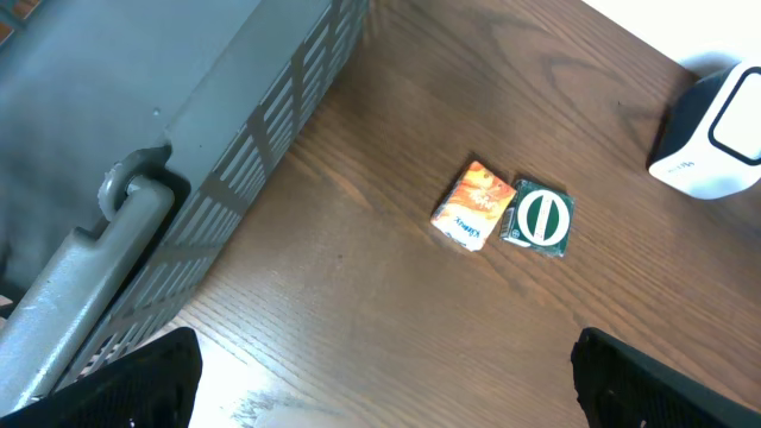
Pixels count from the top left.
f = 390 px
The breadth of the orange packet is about 2 inches.
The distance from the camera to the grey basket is 7 inches.
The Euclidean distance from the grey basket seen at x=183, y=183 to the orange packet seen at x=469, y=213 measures 10 inches.
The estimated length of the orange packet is 3 inches.
